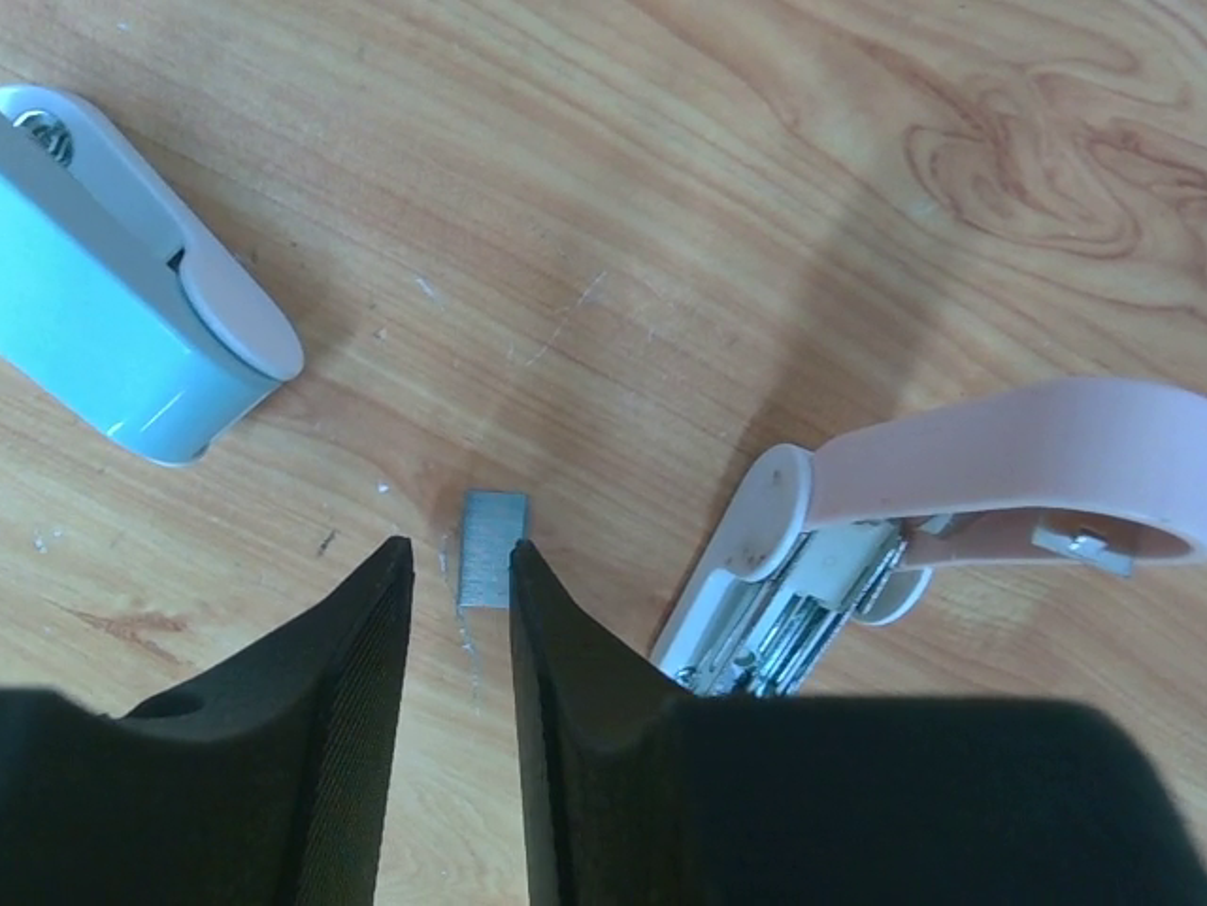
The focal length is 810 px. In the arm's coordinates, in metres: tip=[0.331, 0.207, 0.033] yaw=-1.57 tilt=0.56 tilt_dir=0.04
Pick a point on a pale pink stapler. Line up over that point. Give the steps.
Pale pink stapler: pixel (1066, 470)
Spot straight below the gripper: (462, 526)
Offset right in the picture: about 0.070 m
Offset up in the picture: about 0.035 m
Picture right, in the arm's axes = (cos(yaw), sin(yaw)) = (cos(-1.57), sin(-1.57)) = (0.001, -1.000)
Picture up, in the arm's axes = (-sin(yaw), cos(yaw)) = (1.000, 0.001)
Move = offset right * picture right + offset up * picture up = 0.070 * (0.001, -1.000) + 0.035 * (1.000, 0.001) = (0.035, -0.070) m
New position = tip + move = (0.331, 0.207) + (0.035, -0.070) = (0.366, 0.137) m
Distance to move = sqrt(0.035^2 + (-0.070)^2) = 0.078 m
Lined up already (within 0.02 m)? 0.078 >= 0.02, so no
